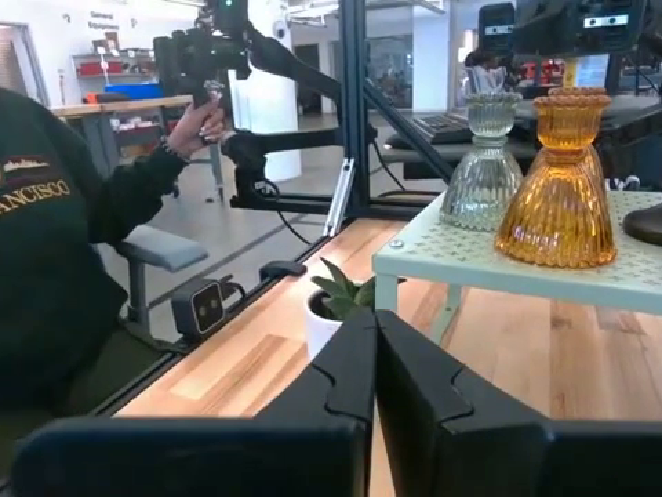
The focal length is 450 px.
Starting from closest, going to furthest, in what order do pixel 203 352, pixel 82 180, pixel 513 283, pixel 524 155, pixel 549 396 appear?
pixel 513 283 < pixel 549 396 < pixel 203 352 < pixel 82 180 < pixel 524 155

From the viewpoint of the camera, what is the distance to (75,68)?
3.33 meters

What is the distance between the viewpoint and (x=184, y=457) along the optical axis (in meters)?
0.04

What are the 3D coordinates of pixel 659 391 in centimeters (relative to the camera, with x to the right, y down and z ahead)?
(25.9, 11.3, 34.7)

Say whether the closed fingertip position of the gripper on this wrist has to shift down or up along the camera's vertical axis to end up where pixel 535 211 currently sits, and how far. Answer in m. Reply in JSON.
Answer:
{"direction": "up", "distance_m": 0.041}

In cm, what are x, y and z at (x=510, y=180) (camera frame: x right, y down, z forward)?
(12.9, -4.9, 32.0)

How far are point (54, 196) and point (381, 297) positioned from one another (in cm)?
60.9

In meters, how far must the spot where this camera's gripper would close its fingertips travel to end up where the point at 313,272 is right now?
0.49

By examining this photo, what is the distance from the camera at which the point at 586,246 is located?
24.7cm

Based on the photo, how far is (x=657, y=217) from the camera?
28.1 cm

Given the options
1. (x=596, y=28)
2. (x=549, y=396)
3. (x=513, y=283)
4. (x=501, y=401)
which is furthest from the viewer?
(x=596, y=28)

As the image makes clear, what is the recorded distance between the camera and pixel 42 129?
0.69 m

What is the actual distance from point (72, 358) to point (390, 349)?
2.597 ft

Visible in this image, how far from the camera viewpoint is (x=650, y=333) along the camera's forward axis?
1.382 ft

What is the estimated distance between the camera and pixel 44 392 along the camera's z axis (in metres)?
0.69

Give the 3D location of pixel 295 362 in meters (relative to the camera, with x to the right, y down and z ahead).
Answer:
(-0.032, 0.105, 0.411)

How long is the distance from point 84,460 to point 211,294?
43.8 cm

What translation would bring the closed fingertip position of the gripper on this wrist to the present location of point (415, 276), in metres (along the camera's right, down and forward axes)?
(0.041, -0.002, 0.166)

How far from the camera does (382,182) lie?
2.881 ft

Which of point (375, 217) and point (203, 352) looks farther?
point (375, 217)

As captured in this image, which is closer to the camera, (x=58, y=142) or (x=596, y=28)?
(x=596, y=28)

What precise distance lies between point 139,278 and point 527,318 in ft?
2.61

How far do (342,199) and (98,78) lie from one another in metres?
3.42

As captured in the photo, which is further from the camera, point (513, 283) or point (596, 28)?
point (596, 28)

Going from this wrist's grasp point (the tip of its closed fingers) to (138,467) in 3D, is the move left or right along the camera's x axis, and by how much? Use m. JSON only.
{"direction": "left", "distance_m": 0.027}

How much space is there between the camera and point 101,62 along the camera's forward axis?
339.7cm

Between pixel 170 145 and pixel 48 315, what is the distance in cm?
32.8
